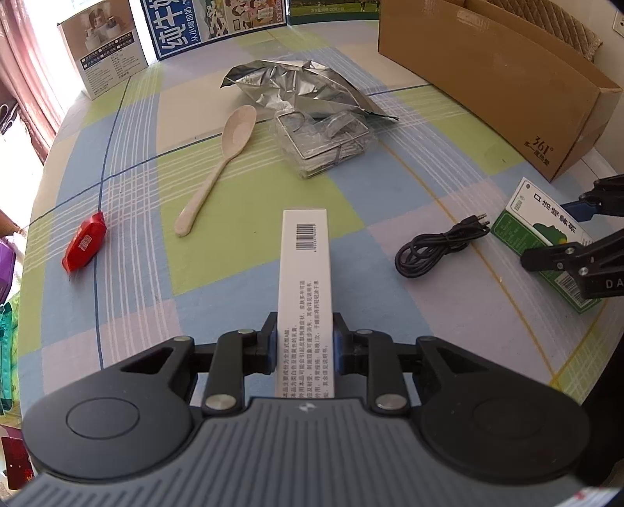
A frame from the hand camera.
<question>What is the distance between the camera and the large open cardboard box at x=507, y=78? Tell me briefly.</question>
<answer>Looks like 21.4 cm.</answer>
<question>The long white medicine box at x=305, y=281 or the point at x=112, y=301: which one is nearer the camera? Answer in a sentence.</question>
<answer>That's the long white medicine box at x=305, y=281.</answer>
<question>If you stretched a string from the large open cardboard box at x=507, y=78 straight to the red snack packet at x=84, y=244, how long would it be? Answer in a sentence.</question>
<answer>My estimate is 43.6 cm.</answer>
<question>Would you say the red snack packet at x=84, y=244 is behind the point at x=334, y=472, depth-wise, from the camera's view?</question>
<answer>yes</answer>
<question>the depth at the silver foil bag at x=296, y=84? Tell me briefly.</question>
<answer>Estimated at 25.7 cm.</answer>
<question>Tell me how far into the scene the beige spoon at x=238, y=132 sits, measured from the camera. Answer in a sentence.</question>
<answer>I'd estimate 26.9 cm.</answer>
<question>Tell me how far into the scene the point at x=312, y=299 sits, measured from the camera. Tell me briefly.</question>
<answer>Somewhere near 13.4 cm.</answer>
